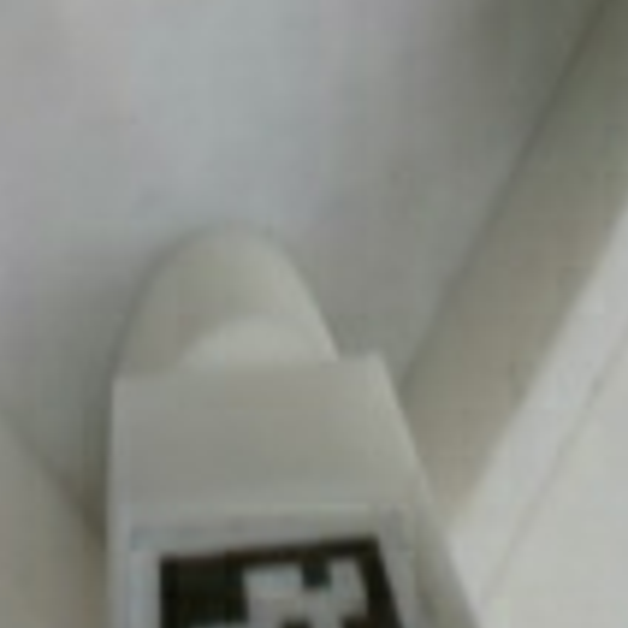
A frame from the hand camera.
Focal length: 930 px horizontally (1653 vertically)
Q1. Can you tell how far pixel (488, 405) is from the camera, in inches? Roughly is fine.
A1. I'd say 5in.

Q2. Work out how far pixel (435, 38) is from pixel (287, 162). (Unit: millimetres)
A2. It comes to 23mm.

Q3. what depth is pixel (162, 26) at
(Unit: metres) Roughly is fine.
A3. Roughly 0.12m from the viewpoint.

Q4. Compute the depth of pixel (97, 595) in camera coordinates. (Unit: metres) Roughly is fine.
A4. That's 0.12m.

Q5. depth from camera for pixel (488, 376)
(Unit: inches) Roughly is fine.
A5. Looks like 5in.

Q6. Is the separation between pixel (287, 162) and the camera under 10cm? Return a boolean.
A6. False

